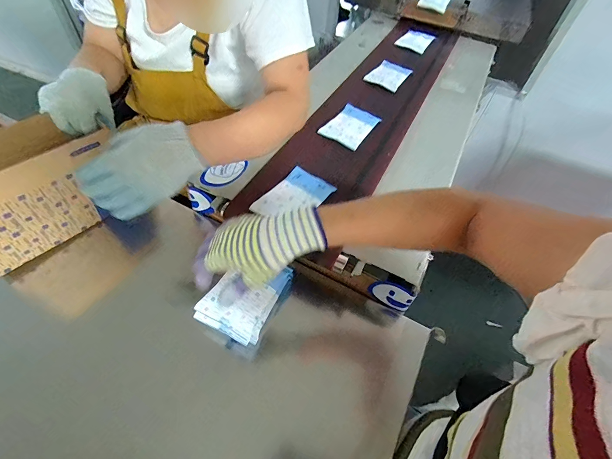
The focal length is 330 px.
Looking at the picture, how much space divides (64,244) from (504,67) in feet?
4.613

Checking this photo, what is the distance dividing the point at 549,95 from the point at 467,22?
1.355 feet

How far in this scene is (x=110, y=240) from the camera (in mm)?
623

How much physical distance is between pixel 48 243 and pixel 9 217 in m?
0.081

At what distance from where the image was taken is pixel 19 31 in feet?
5.739

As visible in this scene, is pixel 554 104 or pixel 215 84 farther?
pixel 554 104

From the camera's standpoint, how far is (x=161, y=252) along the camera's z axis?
2.260ft

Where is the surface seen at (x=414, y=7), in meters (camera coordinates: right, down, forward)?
(0.344, -0.706, 1.040)

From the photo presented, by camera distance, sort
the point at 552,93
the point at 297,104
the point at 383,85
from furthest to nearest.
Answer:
the point at 552,93
the point at 383,85
the point at 297,104

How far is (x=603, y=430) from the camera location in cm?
16.8

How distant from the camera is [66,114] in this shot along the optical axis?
0.506 metres

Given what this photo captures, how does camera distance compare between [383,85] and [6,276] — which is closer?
[6,276]

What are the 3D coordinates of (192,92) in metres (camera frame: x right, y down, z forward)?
(-0.220, -0.266, 0.632)

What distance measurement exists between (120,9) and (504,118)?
1.184 m

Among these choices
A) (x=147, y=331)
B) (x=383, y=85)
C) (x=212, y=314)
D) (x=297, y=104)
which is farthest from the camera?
(x=383, y=85)

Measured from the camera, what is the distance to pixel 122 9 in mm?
607

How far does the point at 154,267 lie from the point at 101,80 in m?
0.362

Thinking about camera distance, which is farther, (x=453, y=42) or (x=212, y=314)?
(x=453, y=42)

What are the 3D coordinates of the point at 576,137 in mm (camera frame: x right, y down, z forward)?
(1042, -355, 1260)

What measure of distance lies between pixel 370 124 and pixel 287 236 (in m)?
0.439

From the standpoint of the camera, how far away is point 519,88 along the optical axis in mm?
1186

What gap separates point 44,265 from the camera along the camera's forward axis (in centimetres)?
55.9

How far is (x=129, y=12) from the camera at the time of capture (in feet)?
1.955
